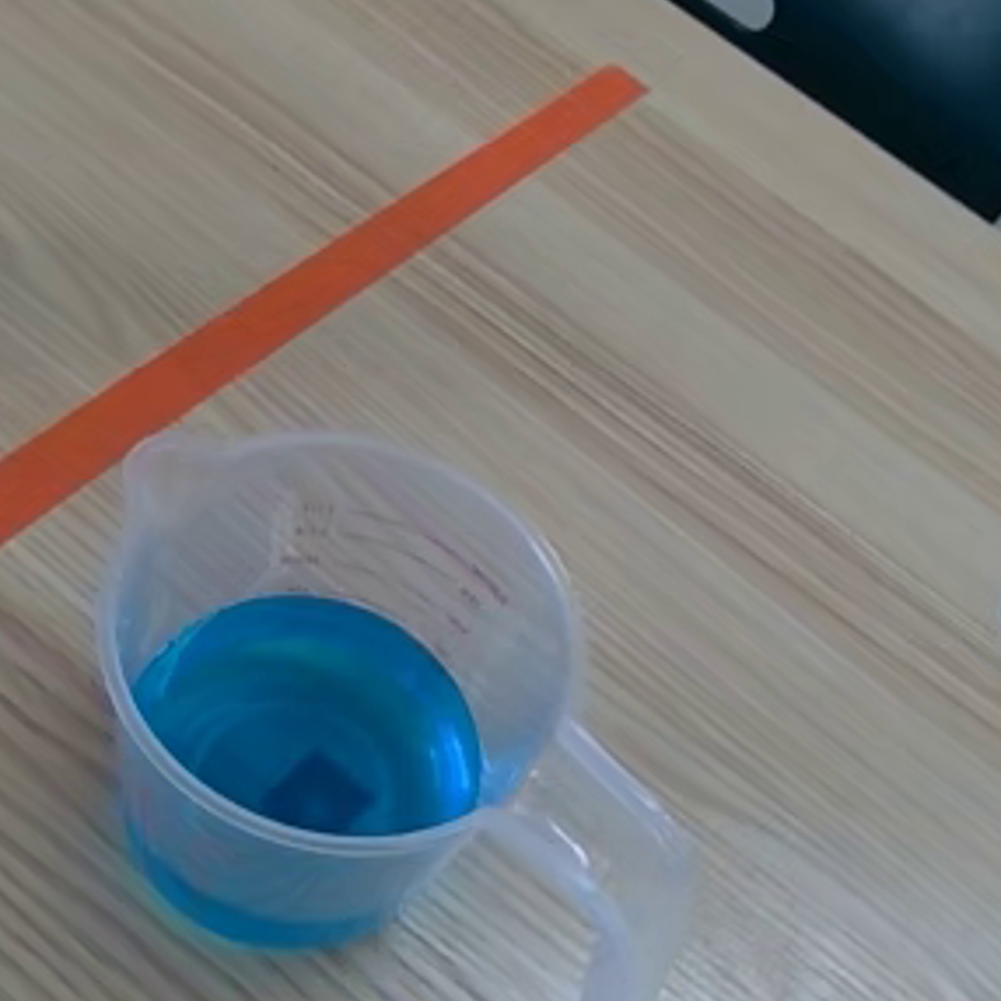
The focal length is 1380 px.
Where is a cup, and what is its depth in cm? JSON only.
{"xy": [348, 533], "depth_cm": 30.3}
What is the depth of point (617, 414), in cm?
43.7
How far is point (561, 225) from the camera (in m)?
0.48
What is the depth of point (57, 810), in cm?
30.9
